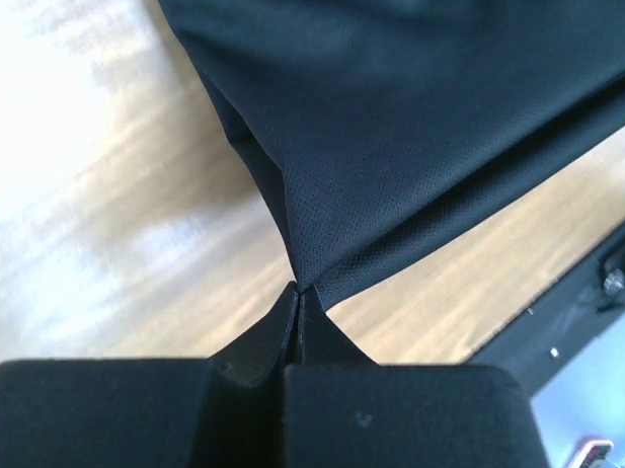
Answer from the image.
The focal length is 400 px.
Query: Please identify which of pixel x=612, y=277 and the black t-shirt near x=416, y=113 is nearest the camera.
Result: the black t-shirt near x=416, y=113
